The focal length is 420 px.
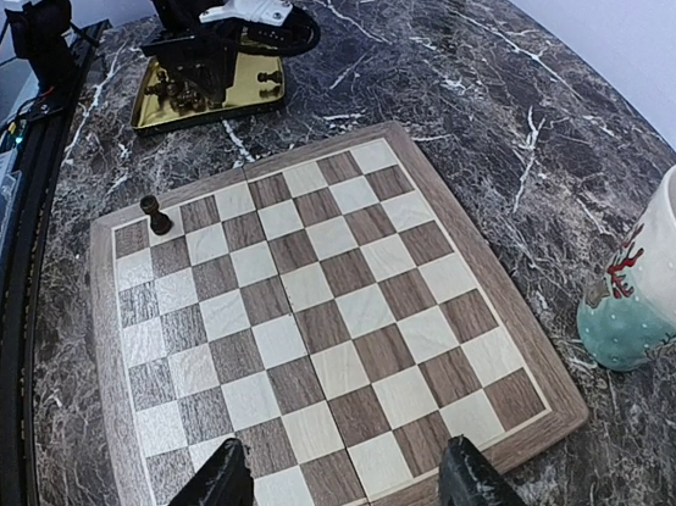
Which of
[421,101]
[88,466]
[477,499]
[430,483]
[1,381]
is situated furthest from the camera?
[421,101]

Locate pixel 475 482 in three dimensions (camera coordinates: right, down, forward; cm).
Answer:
(2.7, 4.6, 7.2)

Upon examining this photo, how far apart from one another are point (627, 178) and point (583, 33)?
0.303 metres

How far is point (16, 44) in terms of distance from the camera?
0.390 m

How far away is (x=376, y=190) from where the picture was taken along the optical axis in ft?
1.041

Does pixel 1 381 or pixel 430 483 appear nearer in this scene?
pixel 430 483

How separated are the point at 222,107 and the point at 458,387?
1.157 ft

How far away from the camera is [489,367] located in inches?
9.33

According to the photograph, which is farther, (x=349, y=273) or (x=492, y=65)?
(x=492, y=65)

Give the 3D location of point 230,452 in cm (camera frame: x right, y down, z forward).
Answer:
(-2.4, 4.5, 8.5)

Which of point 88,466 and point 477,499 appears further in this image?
point 88,466

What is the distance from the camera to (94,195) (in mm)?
367

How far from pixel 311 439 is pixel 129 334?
142 millimetres

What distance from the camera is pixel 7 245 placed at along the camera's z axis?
33.4 cm

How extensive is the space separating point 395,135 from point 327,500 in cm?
28.4

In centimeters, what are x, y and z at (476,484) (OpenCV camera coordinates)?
(2.7, 4.6, 7.1)

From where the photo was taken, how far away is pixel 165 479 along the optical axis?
0.207 meters

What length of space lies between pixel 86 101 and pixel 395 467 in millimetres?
549

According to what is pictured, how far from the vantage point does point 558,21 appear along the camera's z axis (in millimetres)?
545

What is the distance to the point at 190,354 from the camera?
0.825ft

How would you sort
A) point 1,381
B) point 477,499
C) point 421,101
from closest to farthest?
point 477,499 < point 1,381 < point 421,101

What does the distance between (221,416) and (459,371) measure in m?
0.144

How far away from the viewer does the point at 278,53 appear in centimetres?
33.5
